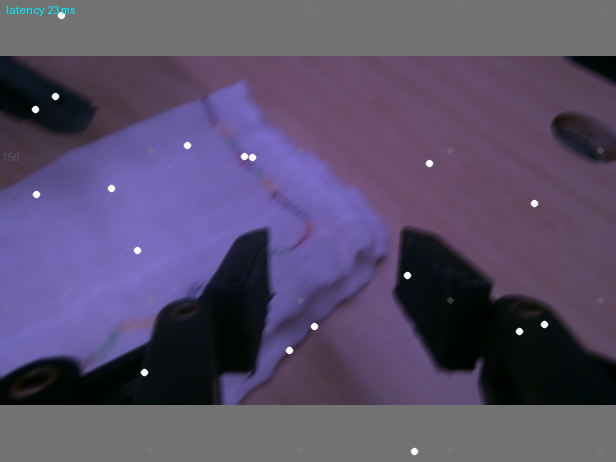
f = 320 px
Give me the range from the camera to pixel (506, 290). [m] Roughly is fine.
Seen from the camera, pixel (506, 290) lies at a depth of 0.16 m.

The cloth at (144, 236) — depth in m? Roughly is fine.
In this image, the depth of the cloth at (144, 236) is roughly 0.16 m.

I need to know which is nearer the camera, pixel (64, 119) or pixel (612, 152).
Comparing pixel (64, 119) and pixel (612, 152), the smaller distance from the camera belongs to pixel (64, 119).

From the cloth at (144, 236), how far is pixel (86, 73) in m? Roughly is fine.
The Euclidean distance from the cloth at (144, 236) to pixel (86, 73) measures 0.14 m.

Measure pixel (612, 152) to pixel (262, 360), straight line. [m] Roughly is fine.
The straight-line distance between pixel (612, 152) and pixel (262, 360) is 0.28 m.

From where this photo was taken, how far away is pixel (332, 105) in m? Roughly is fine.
Pixel (332, 105) is at a depth of 0.22 m.

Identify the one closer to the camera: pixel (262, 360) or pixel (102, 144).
In the comparison between pixel (262, 360) and pixel (102, 144), the closer to the camera is pixel (262, 360).

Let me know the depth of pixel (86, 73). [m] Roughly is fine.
The image puts pixel (86, 73) at a depth of 0.21 m.

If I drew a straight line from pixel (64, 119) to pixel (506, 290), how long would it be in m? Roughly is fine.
In the real scene, pixel (64, 119) and pixel (506, 290) are separated by 0.22 m, point to point.

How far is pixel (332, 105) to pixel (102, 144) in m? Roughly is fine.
Pixel (332, 105) and pixel (102, 144) sit about 0.14 m from each other.

